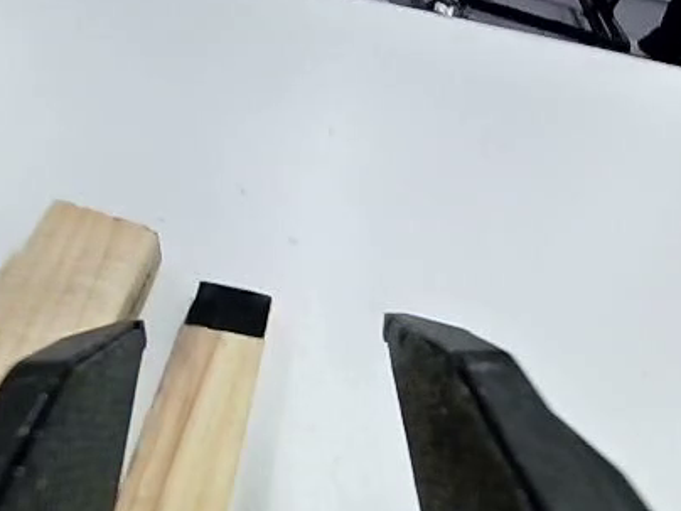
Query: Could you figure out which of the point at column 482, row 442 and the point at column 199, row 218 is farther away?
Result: The point at column 199, row 218
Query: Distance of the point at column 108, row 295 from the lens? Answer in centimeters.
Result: 14.5 centimetres
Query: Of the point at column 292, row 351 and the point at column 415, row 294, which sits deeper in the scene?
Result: The point at column 415, row 294
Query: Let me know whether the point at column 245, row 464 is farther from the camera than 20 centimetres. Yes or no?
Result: No
